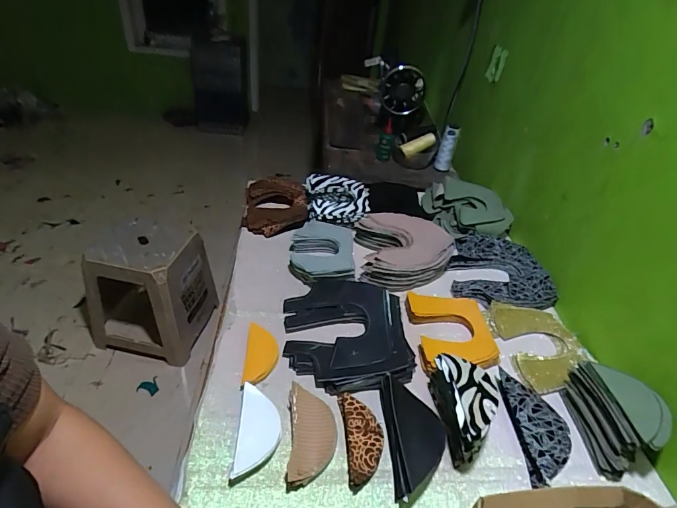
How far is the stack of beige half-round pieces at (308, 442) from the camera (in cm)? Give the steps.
Edge pixels: (297, 382), (292, 489)
Real size ≈ 13.7 cm
Size in the image = √((297 - 292)² + (489 - 382)²) = 107 px
Focal length ≈ 400 px
Depth = focal length × real size / size in the image = 400 × 13.7 / 107 = 51.2 cm
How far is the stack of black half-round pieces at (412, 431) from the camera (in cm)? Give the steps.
Edge pixels: (387, 375), (406, 503)
Real size ≈ 16.9 cm
Size in the image = √((406 - 387)² + (503 - 375)²) = 129 px
Depth = focal length × real size / size in the image = 400 × 16.9 / 129 = 52.4 cm
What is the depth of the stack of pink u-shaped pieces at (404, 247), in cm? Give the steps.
Edge pixels: (354, 239), (454, 239)
Real size ≈ 19.9 cm
Size in the image = 454 - 354 = 100 px
Depth = focal length × real size / size in the image = 400 × 19.9 / 100 = 79.6 cm
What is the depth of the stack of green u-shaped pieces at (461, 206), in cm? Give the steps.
Edge pixels: (433, 183), (505, 235)
Real size ≈ 20.1 cm
Size in the image = √((505 - 433)² + (235 - 183)²) = 89 px
Depth = focal length × real size / size in the image = 400 × 20.1 / 89 = 90.3 cm
